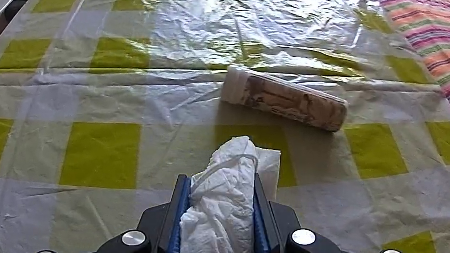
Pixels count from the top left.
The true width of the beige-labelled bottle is 2.7 centimeters.
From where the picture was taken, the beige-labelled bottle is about 22.9 centimeters away.
